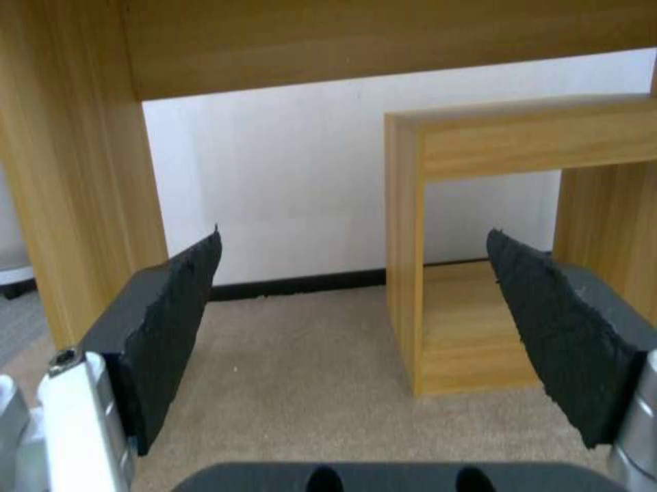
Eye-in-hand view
(1) how far is it pixel column 473, row 262 to pixel column 308, row 234
In centimetres, please.
Solution: 55.7 cm
(2) Need depth of pixel column 373, row 243 from the camera. In centimetres, please.
Solution: 110.6 cm
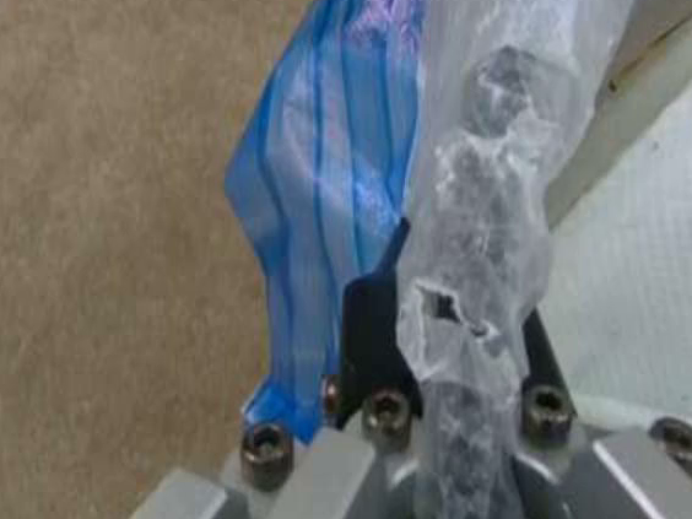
(3) how far is it pixel column 106, row 187 to pixel column 15, row 188
In centimetres, please.
Solution: 6.0 cm
(4) Need depth of pixel column 81, row 309 from the camera. In centimetres, please.
Solution: 39.3 cm
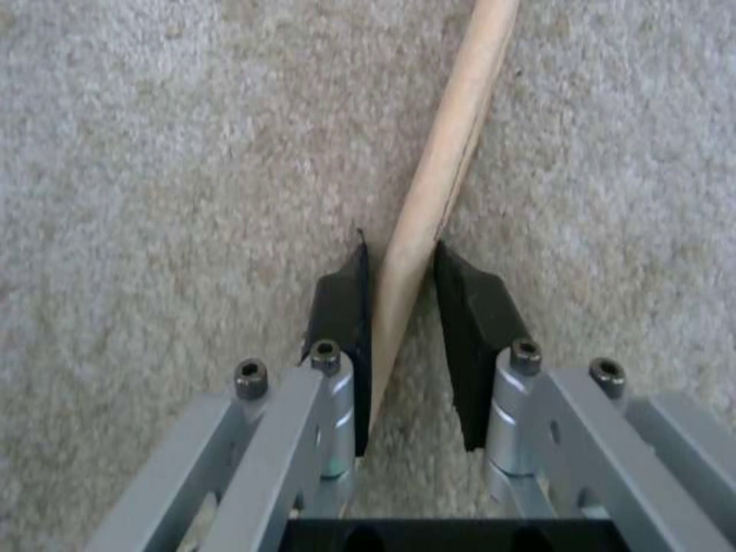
(5) how far is it pixel column 313, row 106 to pixel column 44, row 497
In centimetres, please.
Solution: 12.7 cm
(6) Need depth of pixel column 572, row 221 from the camera. In centimetres, please.
Solution: 12.4 cm
